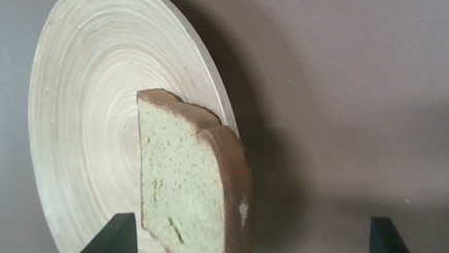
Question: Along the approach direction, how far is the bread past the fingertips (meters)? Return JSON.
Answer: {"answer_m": 0.084}

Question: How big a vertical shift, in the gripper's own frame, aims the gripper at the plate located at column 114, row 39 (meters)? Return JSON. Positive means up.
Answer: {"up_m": 0.075}

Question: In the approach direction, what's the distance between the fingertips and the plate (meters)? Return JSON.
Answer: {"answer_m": 0.199}

